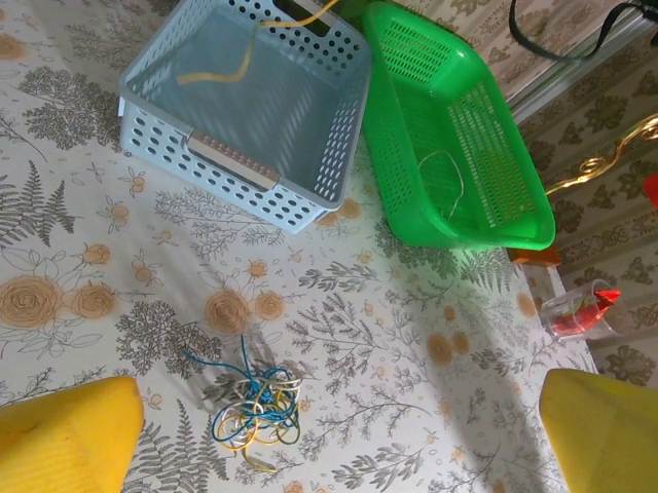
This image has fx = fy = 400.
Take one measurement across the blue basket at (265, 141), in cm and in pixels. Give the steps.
Physical span ≈ 22.9 cm
Opposite edges: (120, 78), (358, 133)
Span in the image = √((358 − 120)² + (133 − 78)²) = 244 px
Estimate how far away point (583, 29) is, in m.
0.702
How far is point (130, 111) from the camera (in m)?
0.324
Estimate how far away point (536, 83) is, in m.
0.798
